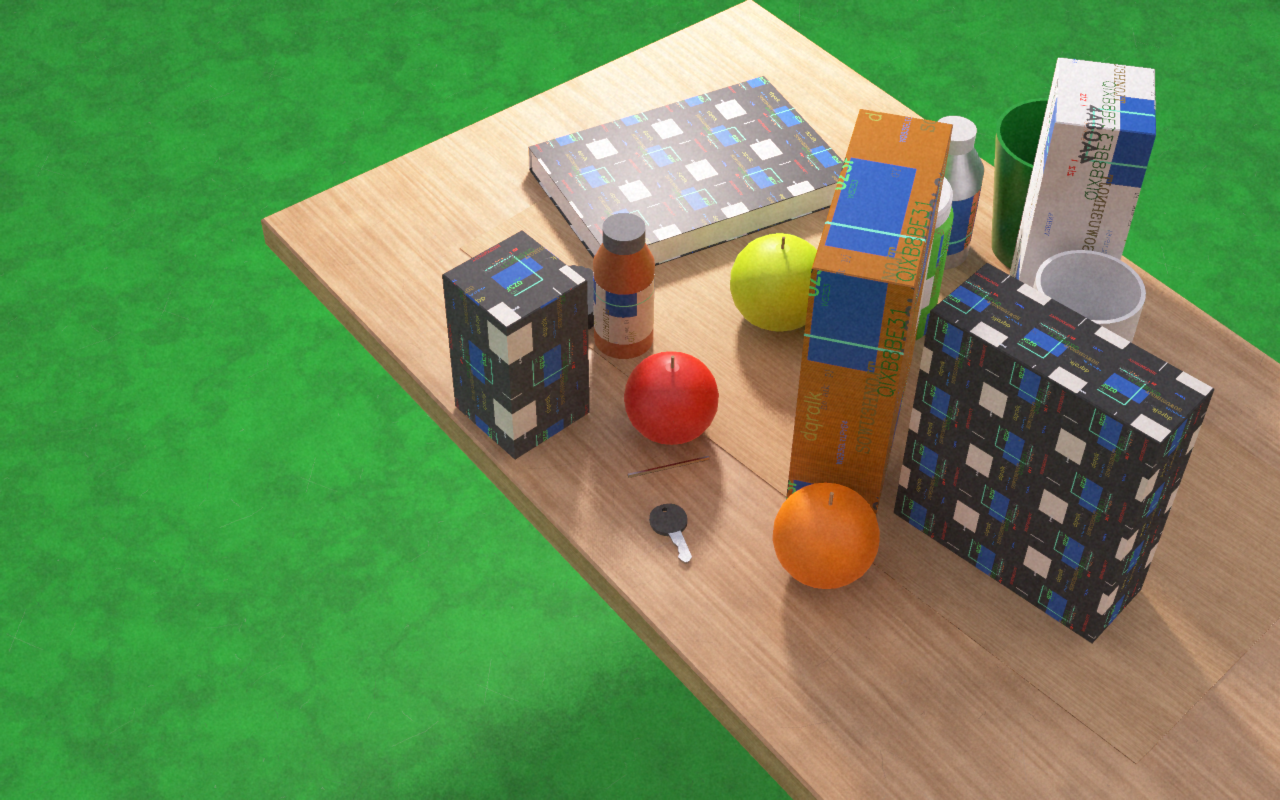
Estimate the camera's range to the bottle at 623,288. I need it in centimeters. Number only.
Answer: 119
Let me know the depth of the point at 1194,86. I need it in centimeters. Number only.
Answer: 255
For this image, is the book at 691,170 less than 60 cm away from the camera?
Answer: Nope
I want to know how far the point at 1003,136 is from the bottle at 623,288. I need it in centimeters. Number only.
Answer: 32
